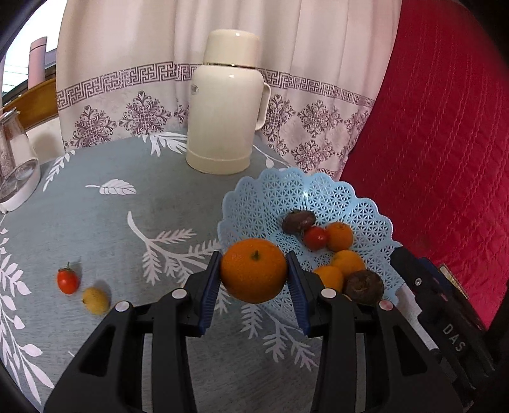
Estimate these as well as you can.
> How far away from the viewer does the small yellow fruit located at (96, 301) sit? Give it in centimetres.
Depth: 12 cm.
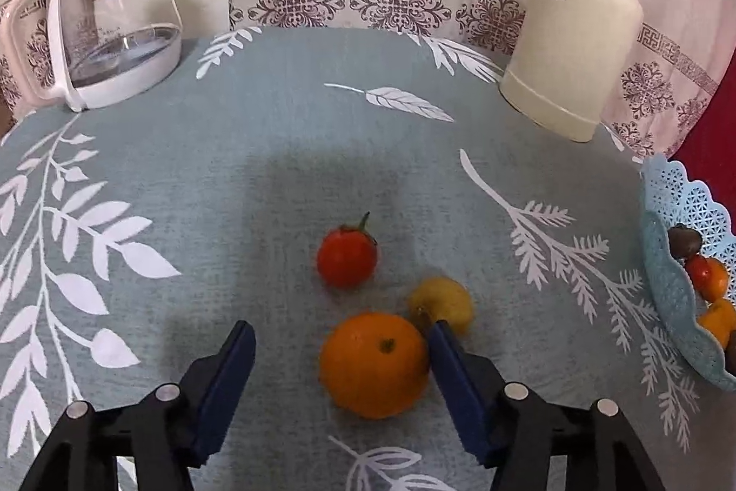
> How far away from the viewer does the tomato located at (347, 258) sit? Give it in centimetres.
Depth: 14 cm.
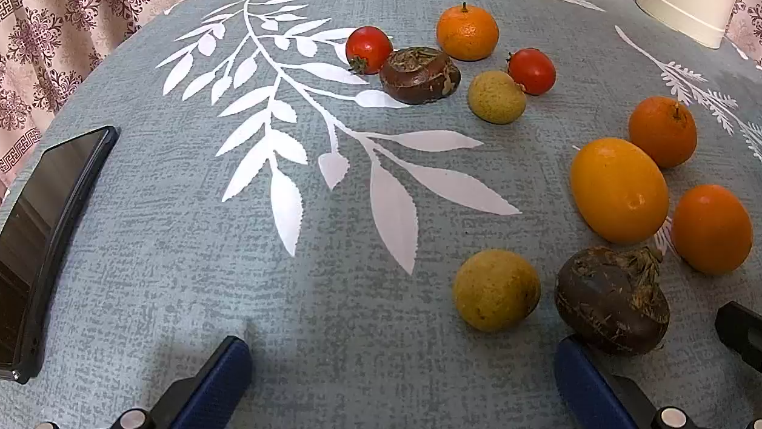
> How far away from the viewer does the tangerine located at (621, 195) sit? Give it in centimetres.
Depth: 12 cm.
